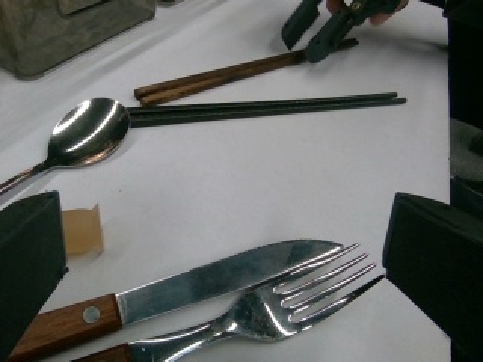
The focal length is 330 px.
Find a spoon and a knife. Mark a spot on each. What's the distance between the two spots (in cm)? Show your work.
Spoon: pixel (89, 133), depth: about 17.6 cm
Knife: pixel (85, 320), depth: about 11.8 cm
Gap across the image: about 7.8 cm
Depth gap = 17.6 - 11.8 = 5.8 cm
Straight-line distance = sqrt(gap across the image^2 + depth gap^2) = sqrt(7.8^2 + 5.8^2) = 9.7 cm
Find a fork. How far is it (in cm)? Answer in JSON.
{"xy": [273, 312], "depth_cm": 13.2}
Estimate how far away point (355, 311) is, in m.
0.142
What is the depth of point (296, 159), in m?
0.203
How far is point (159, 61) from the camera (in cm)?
25.2
